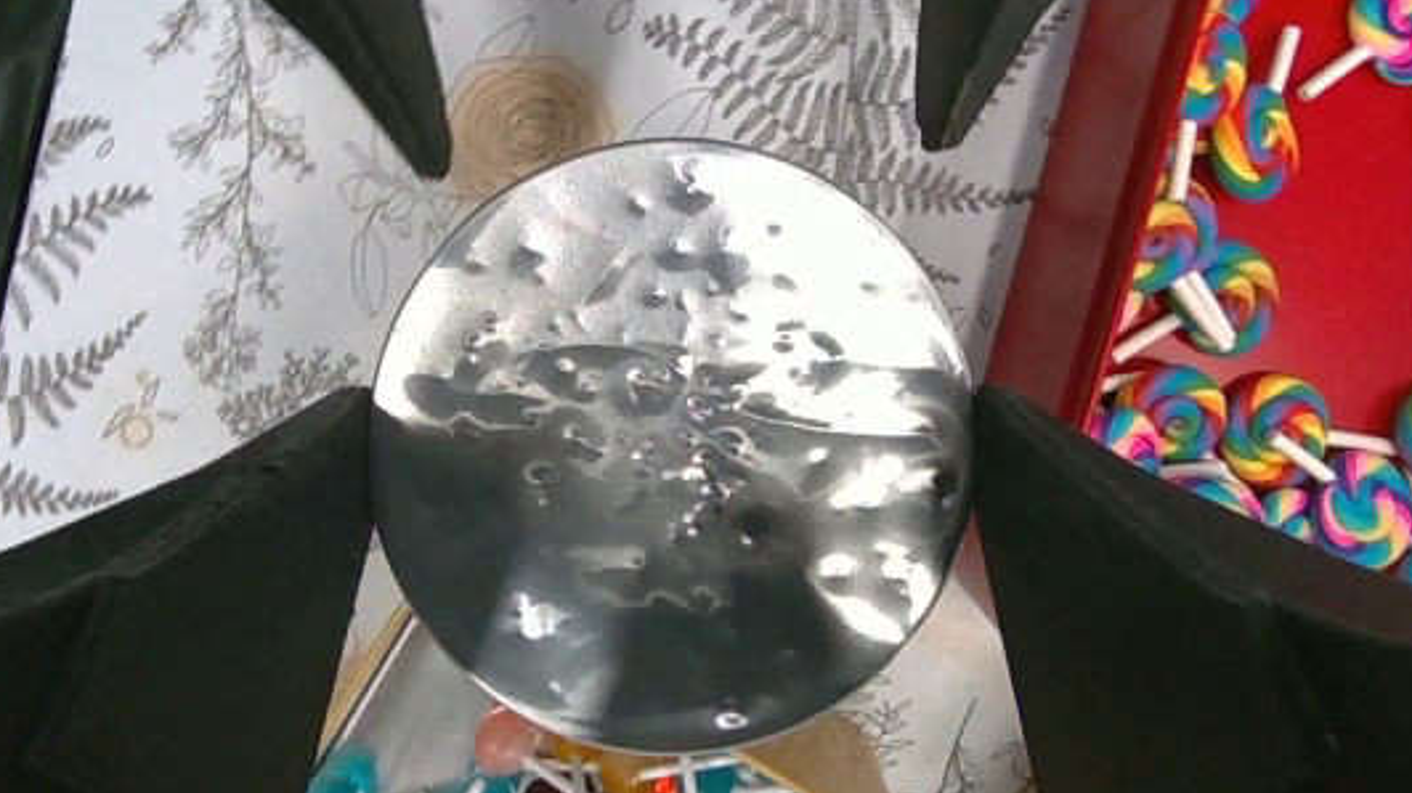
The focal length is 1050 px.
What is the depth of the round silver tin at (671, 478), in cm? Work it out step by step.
Real size ≈ 8.2 cm
Opposite edges: (671, 141), (671, 754)
Apparent size = 754 − 141 = 613 px
Distance = focal length × real size ÷ apparent size = 1050 × 8.2 ÷ 613 = 14.0 cm
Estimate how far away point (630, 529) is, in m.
0.138
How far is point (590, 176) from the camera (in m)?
0.144
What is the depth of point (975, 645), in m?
0.244
